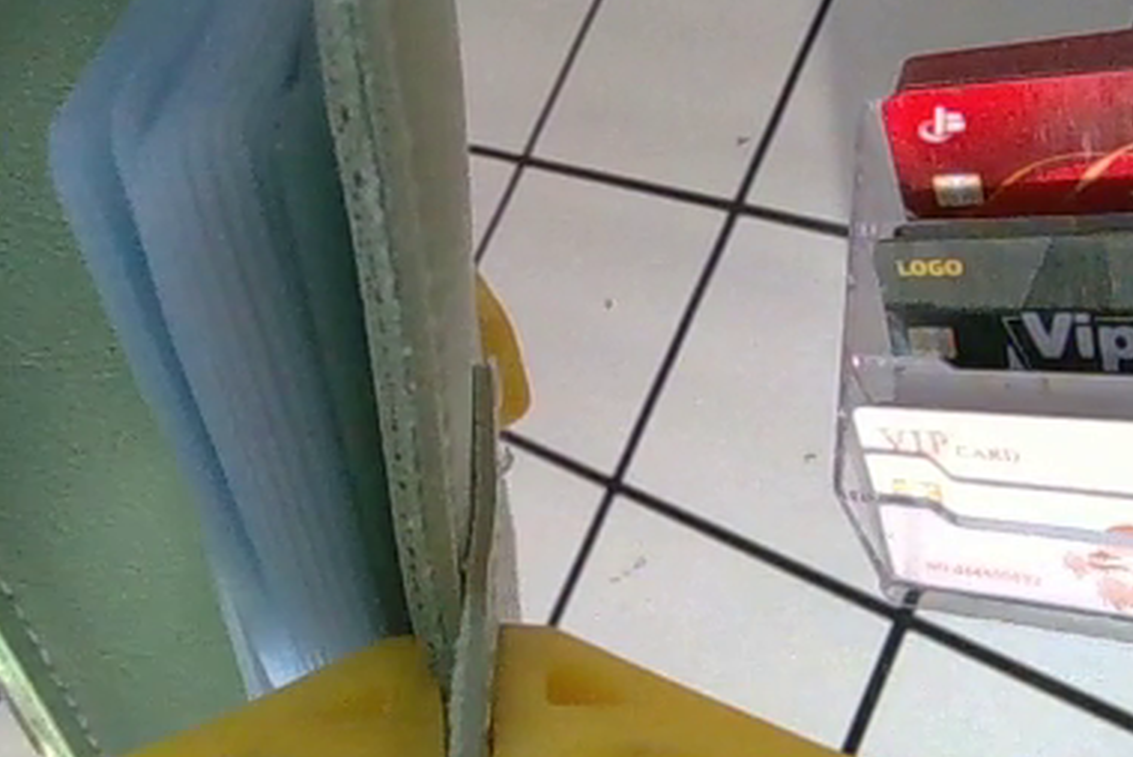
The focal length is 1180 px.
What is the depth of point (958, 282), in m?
0.280
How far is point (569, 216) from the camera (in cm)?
43.8
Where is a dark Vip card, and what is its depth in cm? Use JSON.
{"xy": [1101, 297], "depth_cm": 26.1}
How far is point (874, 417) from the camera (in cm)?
28.3
